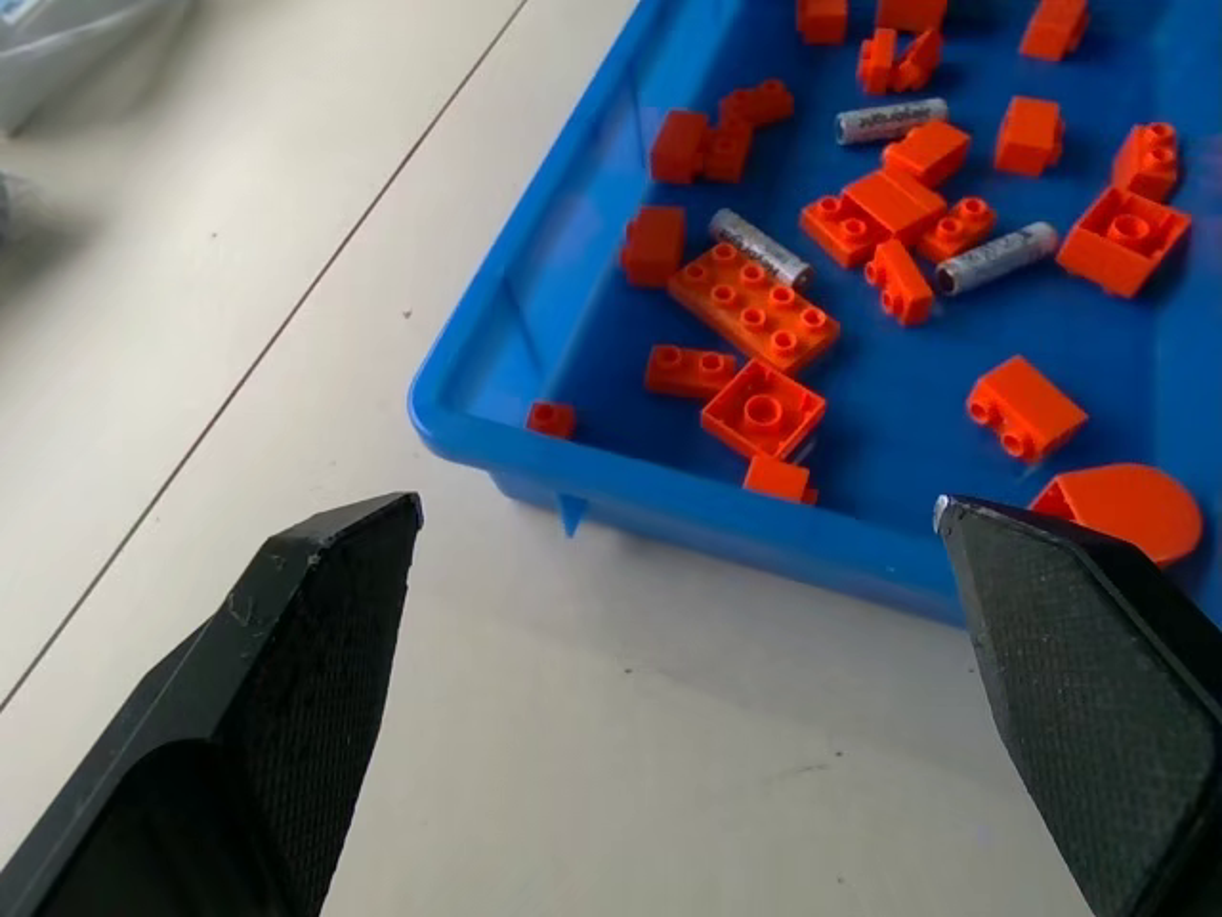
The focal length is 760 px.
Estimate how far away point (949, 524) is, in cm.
9.8
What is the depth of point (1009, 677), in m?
0.083
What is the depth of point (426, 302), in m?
0.288
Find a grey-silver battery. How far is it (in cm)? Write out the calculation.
Location: (728, 228)
Edges: (712, 217), (809, 282)
Size in pixels = √((809 - 712)² + (282 - 217)²) = 117 px
Real size ≈ 4.5 cm
Distance from the camera = focal length · real size / size in pixels = 760 · 4.5 / 117 = 29.2 cm
